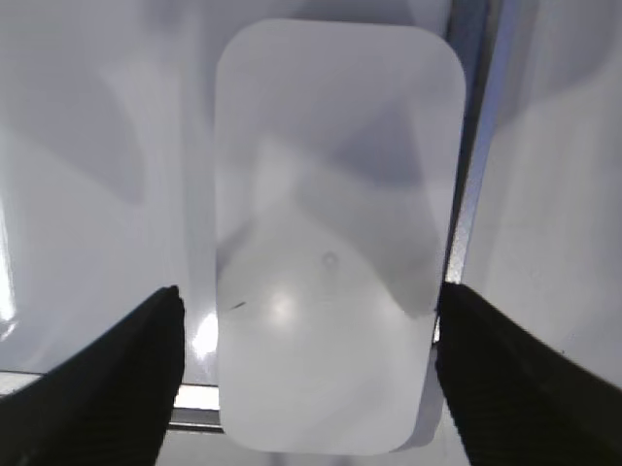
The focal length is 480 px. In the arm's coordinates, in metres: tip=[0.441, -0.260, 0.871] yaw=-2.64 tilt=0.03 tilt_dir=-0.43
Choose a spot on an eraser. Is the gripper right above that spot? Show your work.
Eraser: at (335, 234)
Spot straight below the gripper: (308, 297)
Offset right in the image ≈ 0.007 m
Offset up in the image ≈ 0.018 m
Image right, in the arm's axes = (cos(yaw), sin(yaw)) = (cos(-2.64), sin(-2.64)) = (-0.877, -0.481)
Image up, in the arm's axes = (-sin(yaw), cos(yaw)) = (0.481, -0.877)
Move = offset right * image right + offset up * image up = 0.007 * (-0.877, -0.481) + 0.018 * (0.481, -0.877) = (0.003, -0.019) m
Goal = tip + move = (0.441, -0.260) + (0.003, -0.019) = (0.444, -0.279) m
Length of the move = sqrt(0.003^2 + (-0.019)^2) = 0.019 m
Lined up (within 0.02 m)? 0.019 < 0.02, so yes
